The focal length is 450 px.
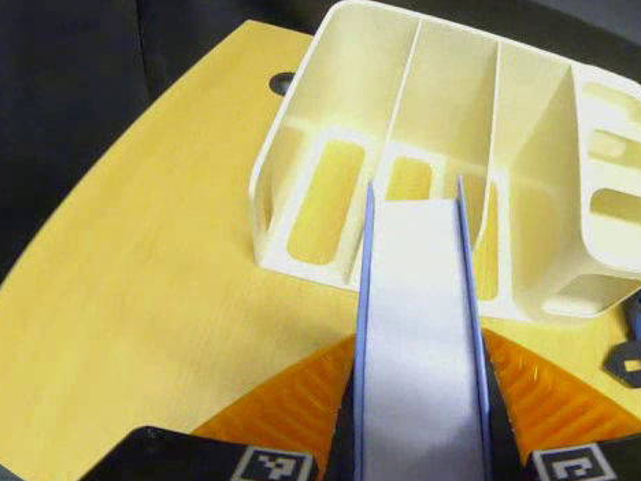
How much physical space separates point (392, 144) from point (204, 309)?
29.9 centimetres

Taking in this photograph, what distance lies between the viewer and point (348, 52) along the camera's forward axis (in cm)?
39.9

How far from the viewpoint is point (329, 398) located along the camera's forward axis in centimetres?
11.3

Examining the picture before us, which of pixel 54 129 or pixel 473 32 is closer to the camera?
pixel 473 32

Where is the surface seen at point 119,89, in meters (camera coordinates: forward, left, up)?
(0.762, 0.423, 0.310)

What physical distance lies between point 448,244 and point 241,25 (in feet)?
2.112

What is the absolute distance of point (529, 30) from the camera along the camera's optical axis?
0.488 metres

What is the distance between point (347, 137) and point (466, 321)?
1.309ft

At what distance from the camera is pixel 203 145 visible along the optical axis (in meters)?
0.479

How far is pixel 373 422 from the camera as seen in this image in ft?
0.365

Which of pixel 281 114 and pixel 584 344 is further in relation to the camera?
pixel 584 344

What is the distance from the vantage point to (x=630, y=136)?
1.047 feet

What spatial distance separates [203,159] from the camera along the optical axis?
0.467m

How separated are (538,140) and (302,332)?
0.326 metres

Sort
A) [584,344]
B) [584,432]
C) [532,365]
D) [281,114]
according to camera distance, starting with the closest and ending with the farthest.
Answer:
[584,432] < [532,365] < [281,114] < [584,344]

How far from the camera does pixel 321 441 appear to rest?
0.093 meters

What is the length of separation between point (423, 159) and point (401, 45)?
0.164 m

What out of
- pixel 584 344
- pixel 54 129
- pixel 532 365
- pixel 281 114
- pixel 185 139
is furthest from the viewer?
pixel 54 129

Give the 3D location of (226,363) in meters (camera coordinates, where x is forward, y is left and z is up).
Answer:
(0.353, 0.083, -0.120)

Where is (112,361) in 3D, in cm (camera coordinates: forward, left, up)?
(34.1, 18.8, -12.7)

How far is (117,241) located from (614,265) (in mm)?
440

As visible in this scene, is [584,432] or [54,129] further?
[54,129]

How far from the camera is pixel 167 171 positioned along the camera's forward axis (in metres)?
0.454
